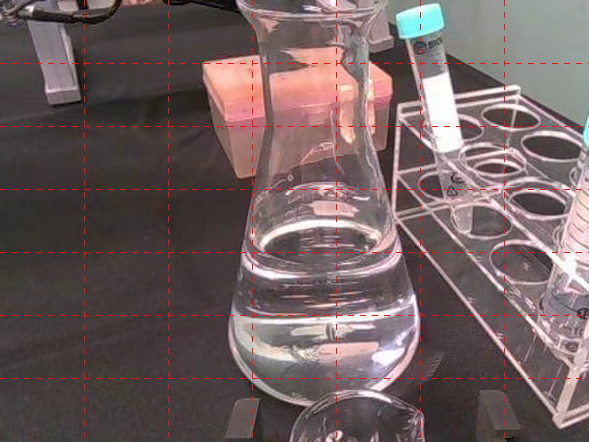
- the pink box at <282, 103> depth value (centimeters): 17
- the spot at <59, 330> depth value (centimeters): 26
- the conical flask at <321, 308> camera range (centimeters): 20
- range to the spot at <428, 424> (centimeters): 21
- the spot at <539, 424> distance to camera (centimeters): 21
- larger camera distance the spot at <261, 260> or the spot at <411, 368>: spot at <411, 368>
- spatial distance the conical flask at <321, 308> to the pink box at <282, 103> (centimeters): 7
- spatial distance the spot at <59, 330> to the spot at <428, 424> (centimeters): 17
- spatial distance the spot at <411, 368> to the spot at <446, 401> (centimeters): 2
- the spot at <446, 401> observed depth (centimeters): 22
